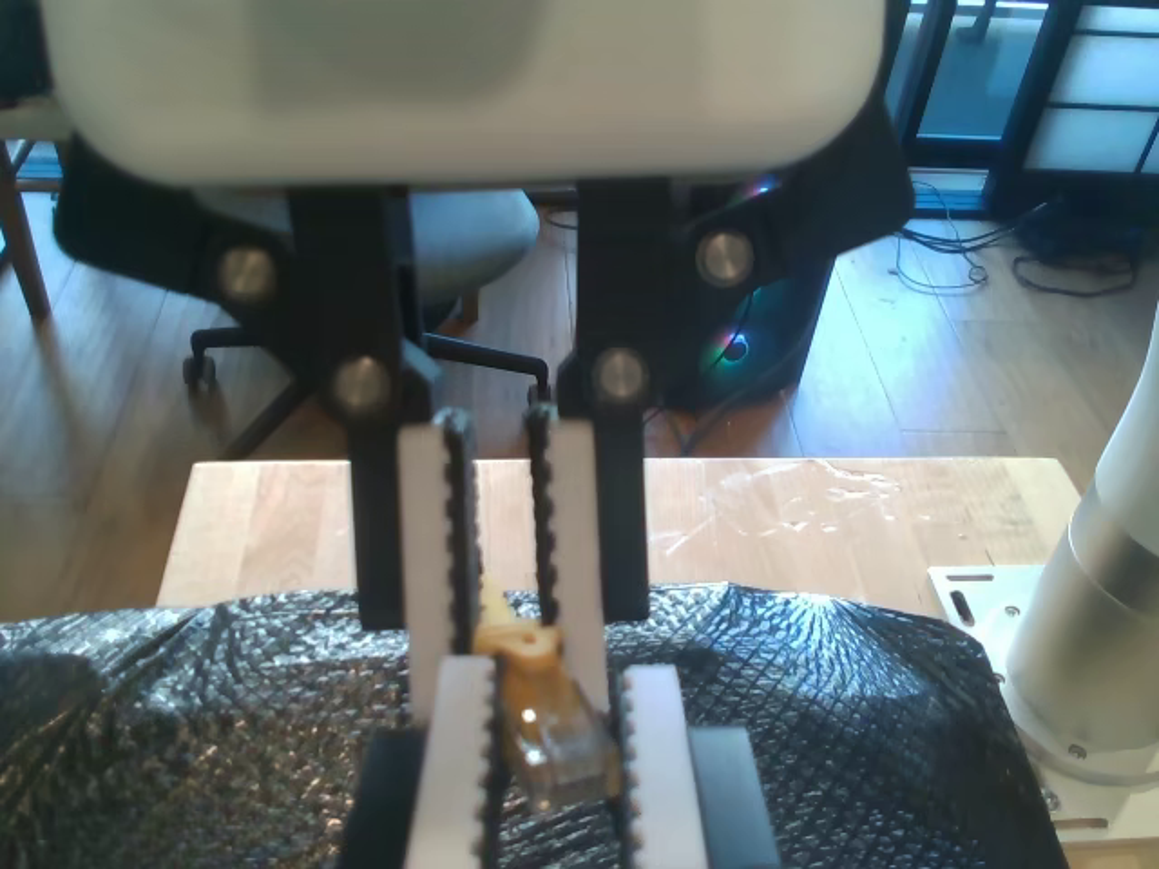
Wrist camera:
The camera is 49.9 cm above the work surface.
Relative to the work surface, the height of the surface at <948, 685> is 6.8 cm.
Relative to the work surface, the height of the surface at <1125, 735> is 2.0 cm.
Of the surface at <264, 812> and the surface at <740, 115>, the surface at <264, 812> is lower.
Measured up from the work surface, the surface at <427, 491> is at 40.1 cm.
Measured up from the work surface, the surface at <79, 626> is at 6.9 cm.
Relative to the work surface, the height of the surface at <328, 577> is 0.0 cm.
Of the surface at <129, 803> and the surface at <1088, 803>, the surface at <129, 803> is higher.
